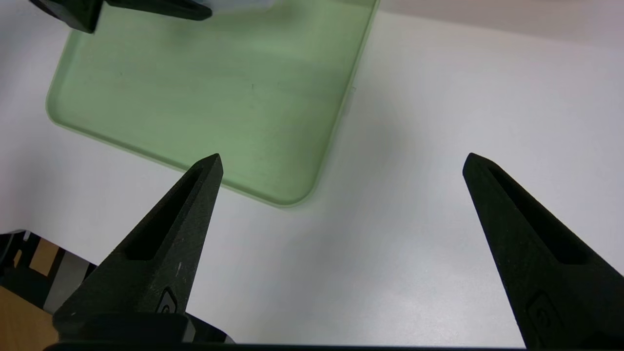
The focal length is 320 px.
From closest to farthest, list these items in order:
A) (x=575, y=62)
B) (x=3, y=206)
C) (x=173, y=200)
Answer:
(x=173, y=200) < (x=575, y=62) < (x=3, y=206)

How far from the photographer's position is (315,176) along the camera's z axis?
321 millimetres

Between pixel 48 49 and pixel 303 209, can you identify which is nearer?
pixel 303 209

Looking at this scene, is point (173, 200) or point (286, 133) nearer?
point (173, 200)

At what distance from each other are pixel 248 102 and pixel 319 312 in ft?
0.759

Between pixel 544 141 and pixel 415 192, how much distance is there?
120mm

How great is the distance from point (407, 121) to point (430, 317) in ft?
0.598

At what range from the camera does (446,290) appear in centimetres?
28.2

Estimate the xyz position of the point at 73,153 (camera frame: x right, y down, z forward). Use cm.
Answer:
(-30.8, -3.1, 40.1)

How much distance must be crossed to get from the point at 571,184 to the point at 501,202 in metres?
0.245

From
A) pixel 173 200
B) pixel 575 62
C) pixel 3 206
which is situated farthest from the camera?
pixel 3 206

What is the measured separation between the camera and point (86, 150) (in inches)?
15.63

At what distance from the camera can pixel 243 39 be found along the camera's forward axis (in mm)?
359

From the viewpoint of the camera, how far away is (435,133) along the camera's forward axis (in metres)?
0.300

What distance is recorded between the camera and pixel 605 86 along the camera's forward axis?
0.272 meters

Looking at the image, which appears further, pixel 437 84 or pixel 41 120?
pixel 41 120

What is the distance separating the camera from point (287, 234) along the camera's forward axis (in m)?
0.323

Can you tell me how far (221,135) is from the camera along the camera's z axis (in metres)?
0.352

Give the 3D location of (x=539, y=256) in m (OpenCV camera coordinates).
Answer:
(0.052, 0.018, 0.073)

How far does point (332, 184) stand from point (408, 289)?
0.397ft

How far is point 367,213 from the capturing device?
307 mm

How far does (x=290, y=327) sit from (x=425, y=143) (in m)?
0.223

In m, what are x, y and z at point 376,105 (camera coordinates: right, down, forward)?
(0.062, -0.072, 0.317)
